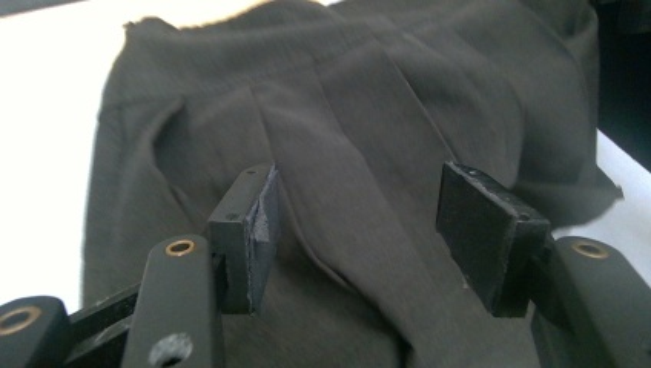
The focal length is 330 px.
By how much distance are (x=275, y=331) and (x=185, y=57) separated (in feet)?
0.74

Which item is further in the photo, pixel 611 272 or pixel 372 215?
pixel 372 215

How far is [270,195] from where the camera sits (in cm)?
9.9

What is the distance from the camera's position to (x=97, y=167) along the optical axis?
226 millimetres

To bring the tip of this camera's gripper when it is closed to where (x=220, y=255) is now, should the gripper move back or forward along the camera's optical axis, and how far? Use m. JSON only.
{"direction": "back", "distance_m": 0.038}

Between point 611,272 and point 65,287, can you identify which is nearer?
point 611,272

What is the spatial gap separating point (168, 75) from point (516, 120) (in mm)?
288

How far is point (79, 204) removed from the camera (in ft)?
0.69

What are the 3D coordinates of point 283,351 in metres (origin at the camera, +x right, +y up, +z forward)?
(-0.025, -0.100, 0.198)

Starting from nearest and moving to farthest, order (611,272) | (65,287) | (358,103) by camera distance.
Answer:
(611,272) → (65,287) → (358,103)

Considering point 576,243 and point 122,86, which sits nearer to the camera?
point 576,243

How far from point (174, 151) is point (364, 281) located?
6.43 inches

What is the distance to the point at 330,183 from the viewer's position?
242 mm

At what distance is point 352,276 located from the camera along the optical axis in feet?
0.71

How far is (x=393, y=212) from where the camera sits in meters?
0.25

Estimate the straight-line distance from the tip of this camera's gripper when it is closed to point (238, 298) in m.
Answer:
0.05

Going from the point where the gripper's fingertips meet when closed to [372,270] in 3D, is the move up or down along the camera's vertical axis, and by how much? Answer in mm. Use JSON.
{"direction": "down", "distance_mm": 55}

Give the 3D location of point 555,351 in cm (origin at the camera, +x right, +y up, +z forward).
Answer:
(4.3, -3.1, 6.2)

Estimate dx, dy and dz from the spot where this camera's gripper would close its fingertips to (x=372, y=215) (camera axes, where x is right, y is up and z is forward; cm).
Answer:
(2.4, -2.0, 12.8)

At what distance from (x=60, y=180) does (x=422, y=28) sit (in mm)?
309

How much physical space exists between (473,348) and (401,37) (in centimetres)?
25.2

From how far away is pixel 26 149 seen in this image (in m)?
0.22

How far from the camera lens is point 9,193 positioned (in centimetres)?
20.1

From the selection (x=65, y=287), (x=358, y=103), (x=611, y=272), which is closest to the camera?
(x=611, y=272)

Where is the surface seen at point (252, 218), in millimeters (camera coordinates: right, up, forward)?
(-17, -8, 79)

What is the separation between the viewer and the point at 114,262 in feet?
0.67

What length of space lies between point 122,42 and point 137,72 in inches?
1.78
